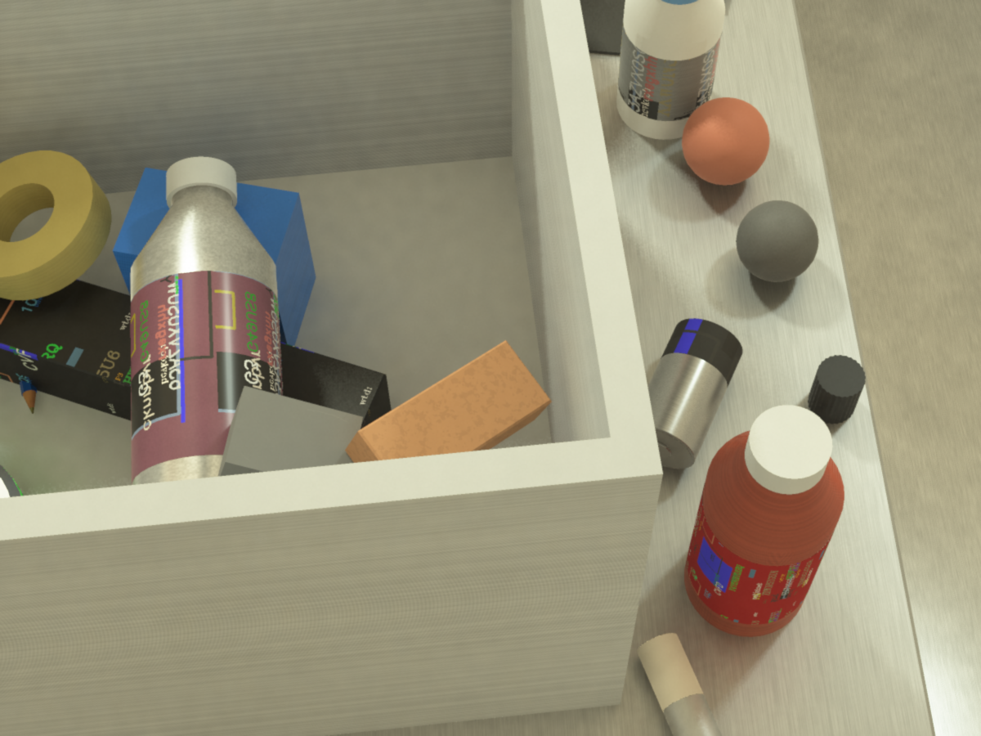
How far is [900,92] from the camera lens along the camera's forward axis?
1913 millimetres

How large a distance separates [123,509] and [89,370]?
24.4 cm

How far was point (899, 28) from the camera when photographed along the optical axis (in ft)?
6.440

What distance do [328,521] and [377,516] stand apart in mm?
15

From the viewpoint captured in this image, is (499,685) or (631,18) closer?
(499,685)

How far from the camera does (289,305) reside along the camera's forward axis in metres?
0.721

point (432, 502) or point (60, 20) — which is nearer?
point (432, 502)

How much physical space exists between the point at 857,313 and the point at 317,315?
1.121 m

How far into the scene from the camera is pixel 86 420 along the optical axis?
72.5 centimetres

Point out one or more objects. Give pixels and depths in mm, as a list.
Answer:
- ball (777, 240): 730 mm

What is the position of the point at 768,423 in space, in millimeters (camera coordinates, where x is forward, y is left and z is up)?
(575, -101, -20)

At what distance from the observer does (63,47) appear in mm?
695

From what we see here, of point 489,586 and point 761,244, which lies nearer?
point 489,586

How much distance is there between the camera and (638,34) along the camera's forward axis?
748 millimetres

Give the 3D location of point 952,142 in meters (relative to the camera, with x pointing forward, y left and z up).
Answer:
(1.874, -0.549, 0.268)

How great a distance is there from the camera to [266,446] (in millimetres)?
570

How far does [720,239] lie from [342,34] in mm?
210

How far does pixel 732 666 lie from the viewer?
666mm
